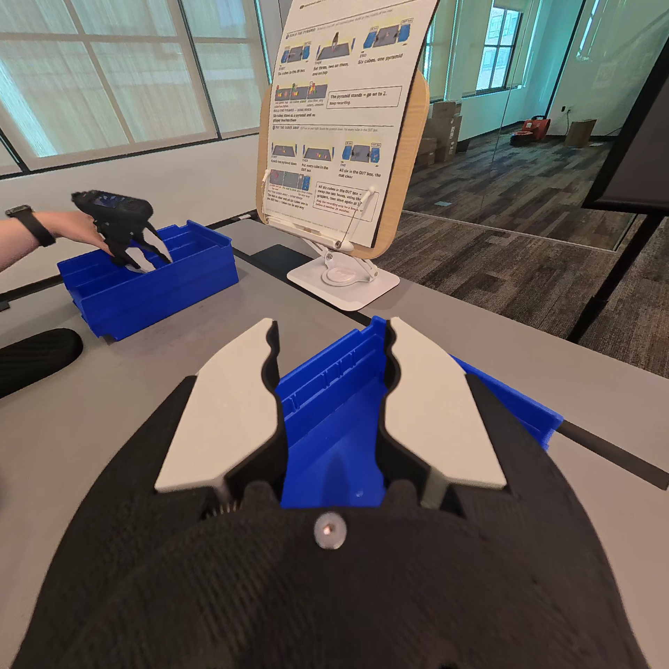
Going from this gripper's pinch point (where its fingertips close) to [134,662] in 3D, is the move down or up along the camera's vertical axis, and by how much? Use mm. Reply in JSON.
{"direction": "down", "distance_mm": 50}

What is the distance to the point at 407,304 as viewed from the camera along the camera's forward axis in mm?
542

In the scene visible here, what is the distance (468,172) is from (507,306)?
336.6 centimetres

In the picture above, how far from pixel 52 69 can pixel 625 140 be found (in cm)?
319.6

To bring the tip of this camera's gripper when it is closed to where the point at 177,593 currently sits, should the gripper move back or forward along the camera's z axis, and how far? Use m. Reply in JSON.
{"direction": "back", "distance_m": 0.102}

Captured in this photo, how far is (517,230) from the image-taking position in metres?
2.432

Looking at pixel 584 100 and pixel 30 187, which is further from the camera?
pixel 584 100

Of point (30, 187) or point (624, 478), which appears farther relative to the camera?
point (30, 187)

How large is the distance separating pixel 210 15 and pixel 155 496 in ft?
12.217

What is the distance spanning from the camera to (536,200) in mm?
2978

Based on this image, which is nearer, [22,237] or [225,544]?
[225,544]

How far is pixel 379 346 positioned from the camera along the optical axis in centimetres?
37.7

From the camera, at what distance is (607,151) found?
14.333 ft

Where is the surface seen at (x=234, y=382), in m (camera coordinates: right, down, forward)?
(-0.032, 0.015, 0.089)

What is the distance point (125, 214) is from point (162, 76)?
113.26 inches

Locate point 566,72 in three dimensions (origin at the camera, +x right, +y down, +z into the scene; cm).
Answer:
(394.2, -444.6, 477.2)

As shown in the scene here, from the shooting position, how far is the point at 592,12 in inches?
167.45

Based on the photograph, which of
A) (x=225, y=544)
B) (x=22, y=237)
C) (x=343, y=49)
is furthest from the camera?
(x=22, y=237)

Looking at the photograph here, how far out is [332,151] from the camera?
0.431 m

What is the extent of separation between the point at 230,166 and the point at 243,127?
1.357 feet

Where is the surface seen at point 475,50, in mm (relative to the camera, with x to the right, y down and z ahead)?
(2419, -4888, 4828)

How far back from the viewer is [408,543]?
0.159 feet

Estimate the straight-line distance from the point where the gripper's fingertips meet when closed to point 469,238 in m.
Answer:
2.656

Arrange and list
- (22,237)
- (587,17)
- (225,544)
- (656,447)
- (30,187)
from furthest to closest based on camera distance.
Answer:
(587,17) → (30,187) → (22,237) → (656,447) → (225,544)

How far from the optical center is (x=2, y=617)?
24.6 centimetres

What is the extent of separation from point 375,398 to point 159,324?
1.476 feet

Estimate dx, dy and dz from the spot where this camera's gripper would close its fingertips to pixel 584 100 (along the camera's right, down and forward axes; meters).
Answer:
(4.212, -3.940, 4.582)
